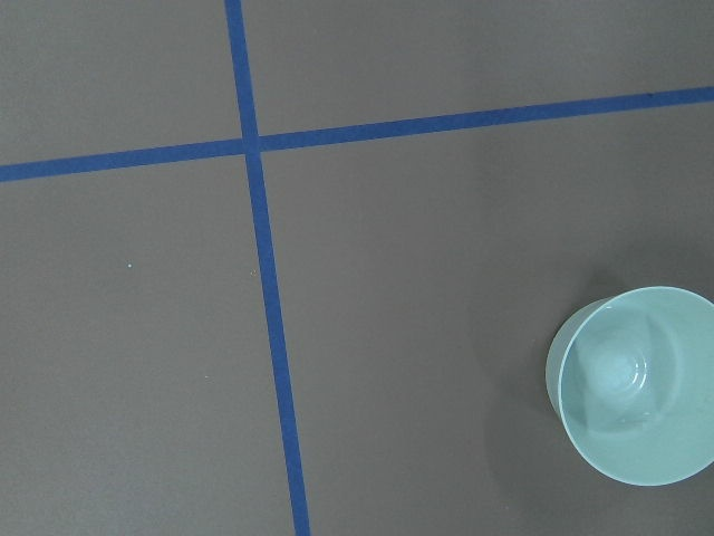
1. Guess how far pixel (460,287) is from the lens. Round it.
Roughly 34 cm.
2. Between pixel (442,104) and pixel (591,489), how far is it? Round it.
Close to 28 cm.
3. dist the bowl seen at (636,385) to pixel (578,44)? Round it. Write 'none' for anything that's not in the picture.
Roughly 23 cm.
